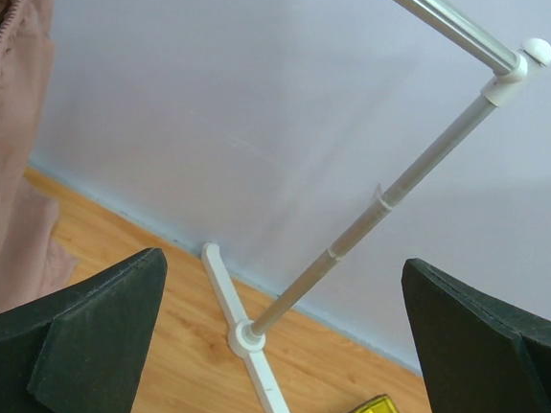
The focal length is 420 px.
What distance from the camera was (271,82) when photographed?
1.917 feet

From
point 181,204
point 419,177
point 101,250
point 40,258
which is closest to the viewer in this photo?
point 419,177

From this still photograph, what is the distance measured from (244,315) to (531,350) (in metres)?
0.654

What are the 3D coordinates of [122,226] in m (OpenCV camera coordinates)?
(-0.261, 0.034, 0.708)

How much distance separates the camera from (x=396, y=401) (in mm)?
792

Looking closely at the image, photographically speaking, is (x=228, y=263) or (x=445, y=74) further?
(x=228, y=263)

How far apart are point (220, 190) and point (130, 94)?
0.662ft

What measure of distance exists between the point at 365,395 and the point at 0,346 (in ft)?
2.604

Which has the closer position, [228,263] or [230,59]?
[230,59]

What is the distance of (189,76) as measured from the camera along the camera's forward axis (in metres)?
0.591

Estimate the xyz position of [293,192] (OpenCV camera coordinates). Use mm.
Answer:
(30, -24, 683)

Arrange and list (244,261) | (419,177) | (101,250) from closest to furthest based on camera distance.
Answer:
(419,177) < (101,250) < (244,261)

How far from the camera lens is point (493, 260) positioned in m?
0.717

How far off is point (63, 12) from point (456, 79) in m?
0.537

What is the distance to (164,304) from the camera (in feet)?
2.139

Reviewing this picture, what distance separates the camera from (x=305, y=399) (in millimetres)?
680

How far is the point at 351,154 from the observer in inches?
24.95

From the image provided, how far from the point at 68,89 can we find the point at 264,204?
1.141 ft

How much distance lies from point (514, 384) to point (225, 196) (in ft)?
2.113

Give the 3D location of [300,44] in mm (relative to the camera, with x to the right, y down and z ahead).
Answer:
(33, -215, 552)

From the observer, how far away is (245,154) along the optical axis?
0.653 m

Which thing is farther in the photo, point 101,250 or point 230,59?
point 101,250

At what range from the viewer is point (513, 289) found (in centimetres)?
75.1
